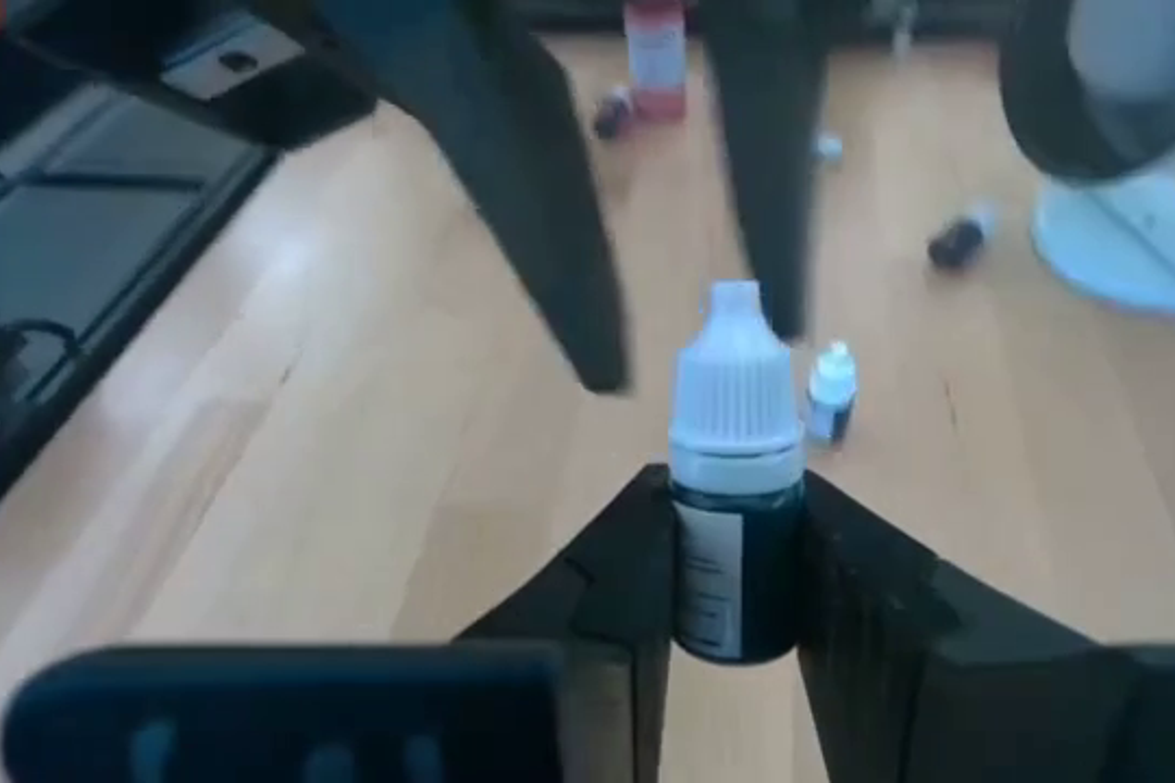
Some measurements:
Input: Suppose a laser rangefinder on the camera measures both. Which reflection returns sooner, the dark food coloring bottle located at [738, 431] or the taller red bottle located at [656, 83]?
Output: the dark food coloring bottle
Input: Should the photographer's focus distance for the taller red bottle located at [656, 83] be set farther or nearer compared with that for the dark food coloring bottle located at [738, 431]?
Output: farther
